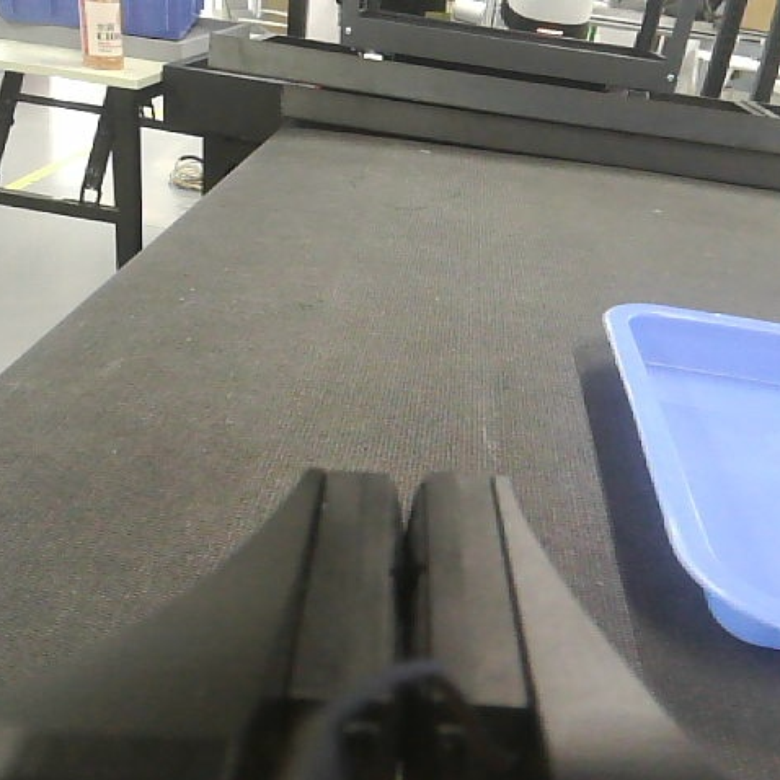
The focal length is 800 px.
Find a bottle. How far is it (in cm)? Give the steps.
Position in the image: (101, 33)
Endpoints: (80, 36), (121, 33)
Span in pixels = sqrt((121 - 80)^2 + (36 - 33)^2) = 41 px
True span: about 6.0 cm
Distance = focal length * true span / span in pixels = 800 * 6.0 / 41 = 117.1 cm
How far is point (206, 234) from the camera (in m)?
0.62
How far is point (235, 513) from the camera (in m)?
0.32
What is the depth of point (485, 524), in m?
0.10
